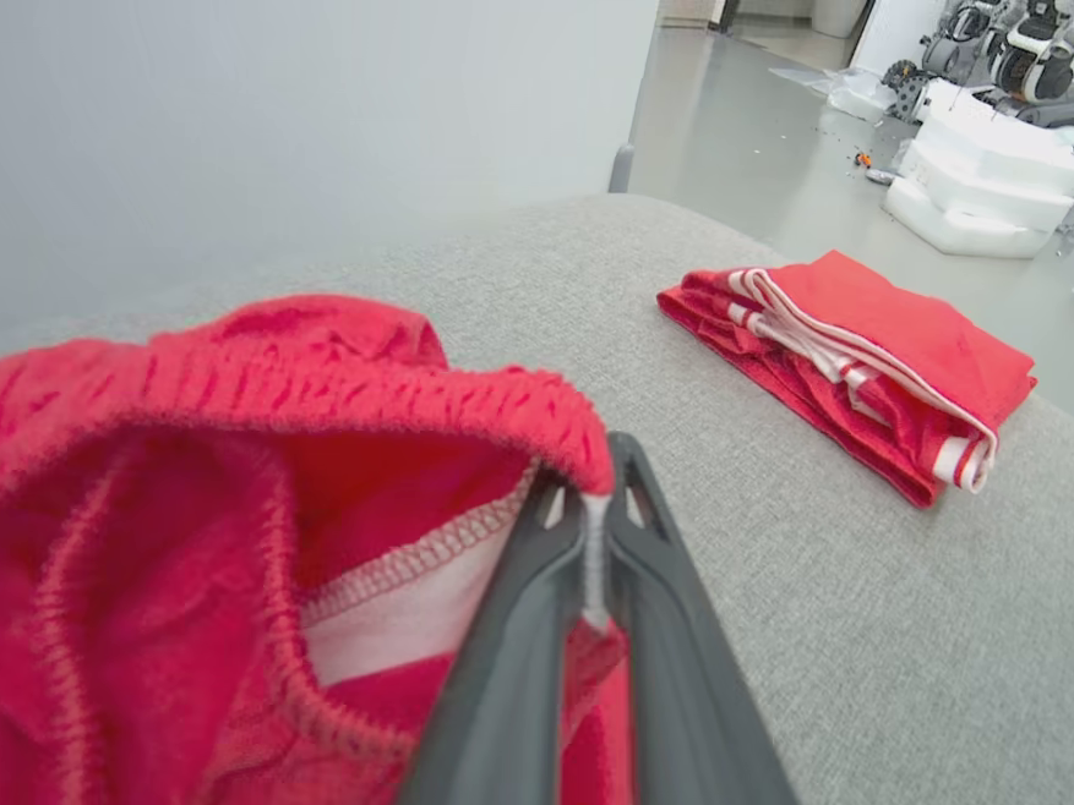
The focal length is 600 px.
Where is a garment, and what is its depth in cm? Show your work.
Position in the image: (905, 383)
Edge pixels: (758, 268), (996, 449)
Size in the image = sqrt((996 - 758)**2 + (449 - 268)**2) = 299 px
Actual size ~ 13.1 cm
Depth = focal length * actual size / size in the image = 600 * 13.1 / 299 = 26.3 cm
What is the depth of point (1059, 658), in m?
0.227
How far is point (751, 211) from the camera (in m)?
1.745
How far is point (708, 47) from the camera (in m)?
3.522
